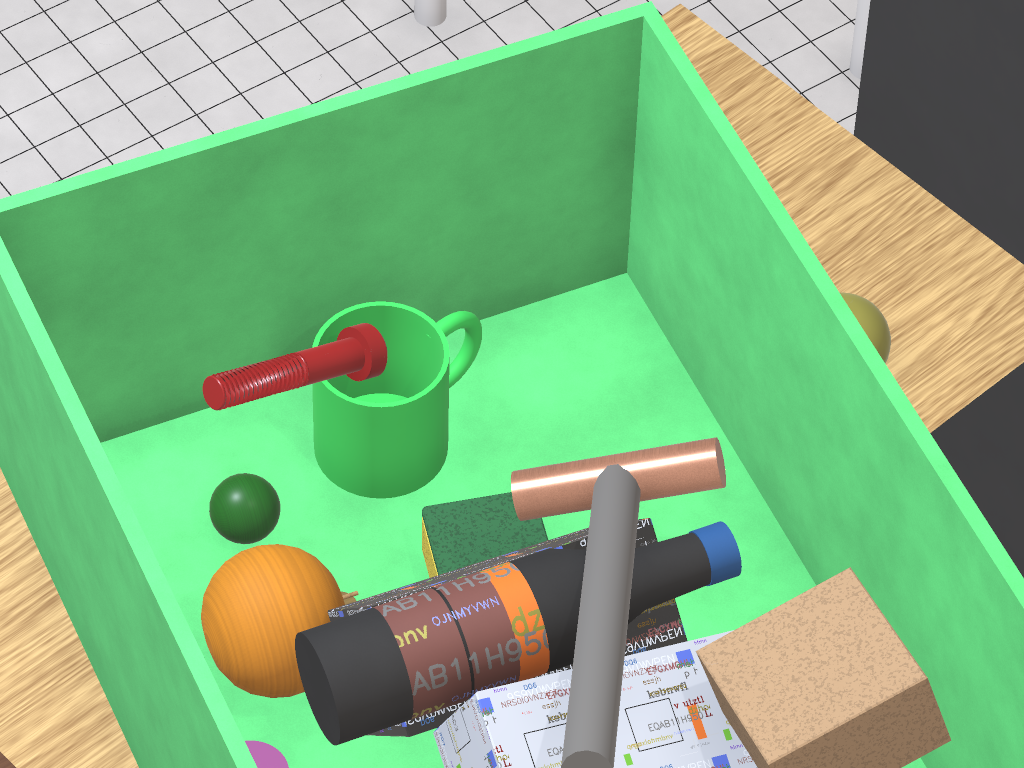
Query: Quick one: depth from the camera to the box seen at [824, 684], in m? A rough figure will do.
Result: 2.0 m
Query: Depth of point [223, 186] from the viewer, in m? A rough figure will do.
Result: 2.3 m
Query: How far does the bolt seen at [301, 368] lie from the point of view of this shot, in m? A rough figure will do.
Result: 2.3 m
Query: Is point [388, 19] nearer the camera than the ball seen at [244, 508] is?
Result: no
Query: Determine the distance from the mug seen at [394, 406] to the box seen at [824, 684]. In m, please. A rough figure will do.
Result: 0.4 m
